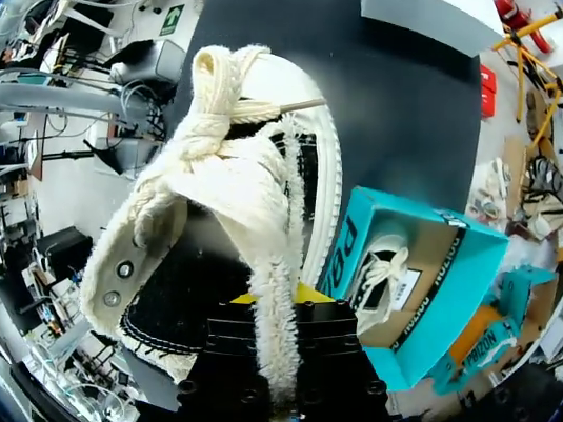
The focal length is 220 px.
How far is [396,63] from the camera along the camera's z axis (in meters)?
0.328

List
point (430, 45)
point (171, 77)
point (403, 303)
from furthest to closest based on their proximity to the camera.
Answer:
1. point (171, 77)
2. point (403, 303)
3. point (430, 45)

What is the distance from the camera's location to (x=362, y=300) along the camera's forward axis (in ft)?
1.117

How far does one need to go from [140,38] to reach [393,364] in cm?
225.7

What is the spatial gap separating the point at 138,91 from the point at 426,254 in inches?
55.56

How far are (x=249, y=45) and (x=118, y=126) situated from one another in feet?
3.296

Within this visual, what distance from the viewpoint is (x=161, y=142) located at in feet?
3.516

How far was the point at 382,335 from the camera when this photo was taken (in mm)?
464

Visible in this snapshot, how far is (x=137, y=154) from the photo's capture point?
0.920 metres

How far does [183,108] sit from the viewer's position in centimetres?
41.0

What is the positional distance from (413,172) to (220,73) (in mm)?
401

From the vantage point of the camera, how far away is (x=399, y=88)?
0.341 metres

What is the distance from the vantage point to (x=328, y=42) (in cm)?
33.8

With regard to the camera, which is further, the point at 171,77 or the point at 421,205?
the point at 171,77

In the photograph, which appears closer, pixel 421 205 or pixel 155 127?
pixel 421 205

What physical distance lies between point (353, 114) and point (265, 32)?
9.94 inches

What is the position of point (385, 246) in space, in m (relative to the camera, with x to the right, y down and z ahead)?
(0.182, 0.064, 0.356)

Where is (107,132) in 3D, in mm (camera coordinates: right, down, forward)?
(-1005, -441, 931)

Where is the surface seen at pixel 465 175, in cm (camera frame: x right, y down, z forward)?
(39.7, -7.2, 35.3)

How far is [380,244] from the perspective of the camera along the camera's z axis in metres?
0.359

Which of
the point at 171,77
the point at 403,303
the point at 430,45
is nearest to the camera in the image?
the point at 430,45

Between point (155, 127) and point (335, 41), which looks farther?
point (155, 127)

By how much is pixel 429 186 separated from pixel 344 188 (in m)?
0.183
